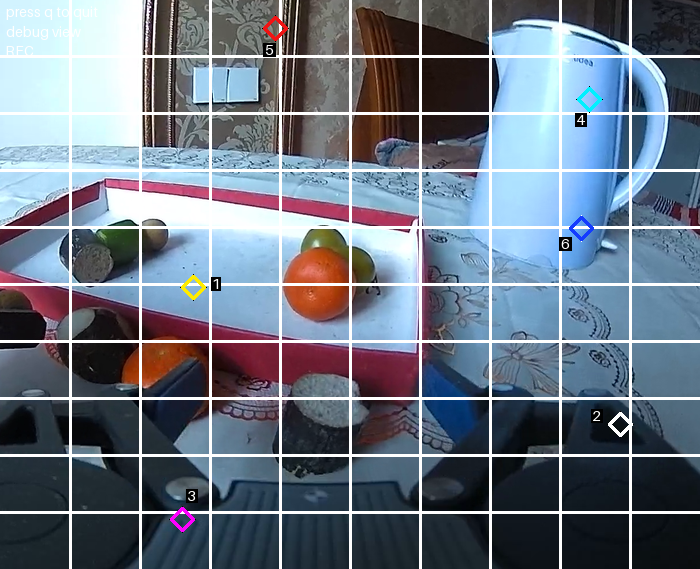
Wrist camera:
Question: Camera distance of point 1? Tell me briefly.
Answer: 28.4 centimetres or so.

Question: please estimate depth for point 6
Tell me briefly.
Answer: Roughly 37.6 centimetres from the viewpoint.

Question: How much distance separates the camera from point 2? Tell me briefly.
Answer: Approximately 7.3 centimetres.

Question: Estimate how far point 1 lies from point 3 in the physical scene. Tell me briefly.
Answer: Around 25.3 centimetres, point to point.

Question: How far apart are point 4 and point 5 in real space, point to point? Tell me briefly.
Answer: ~89.9 centimetres

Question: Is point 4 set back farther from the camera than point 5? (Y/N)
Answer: N

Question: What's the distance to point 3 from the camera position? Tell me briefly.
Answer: 4.8 centimetres.

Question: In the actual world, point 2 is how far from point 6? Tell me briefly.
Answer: Around 35.7 centimetres.

